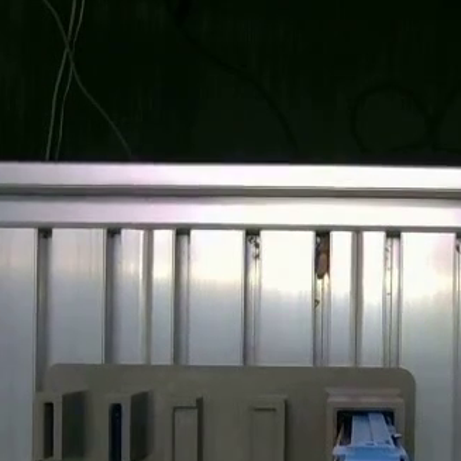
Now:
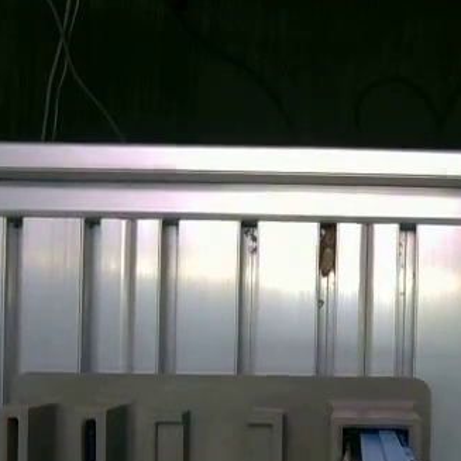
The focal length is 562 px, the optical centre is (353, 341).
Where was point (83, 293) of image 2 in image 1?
[106, 295]
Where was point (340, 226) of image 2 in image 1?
[333, 234]
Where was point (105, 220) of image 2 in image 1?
[124, 230]
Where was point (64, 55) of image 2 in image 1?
[69, 64]
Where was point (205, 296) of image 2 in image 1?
[214, 297]
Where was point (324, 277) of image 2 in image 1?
[320, 279]
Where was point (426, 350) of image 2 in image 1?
[410, 343]
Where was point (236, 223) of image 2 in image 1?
[241, 232]
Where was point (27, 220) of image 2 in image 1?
[55, 231]
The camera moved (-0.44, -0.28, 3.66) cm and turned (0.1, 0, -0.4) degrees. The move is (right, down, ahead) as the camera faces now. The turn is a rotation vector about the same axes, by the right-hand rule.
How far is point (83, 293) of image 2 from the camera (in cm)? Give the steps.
Match in image 1: (106, 295)
Lens distortion: small
Without the rotation = (106, 295) rotated by (-0.1, 0, 0.4) degrees = (106, 294)
Parallax in x = 106 - 83 = 23 px
Pixels from centre = 106 - 353 = -247 px
Depth = (focal length * move right - pixels from centre * move ahead) / parallax = (562 * (-0.44) - (-247) * 3.66) / 23 = (-247.28 - (-904.02)) / 23 = 656.74 / 23 = 28.6 cm
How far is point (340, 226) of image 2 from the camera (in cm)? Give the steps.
Match in image 1: (333, 234)
Lens distortion: small
Without the rotation = (333, 234) rotated by (-0.1, 0, 0.4) degrees = (334, 235)
Parallax in y = 235 - 226 = 9 px, too small to triangulate
Depth: about 28.2 cm
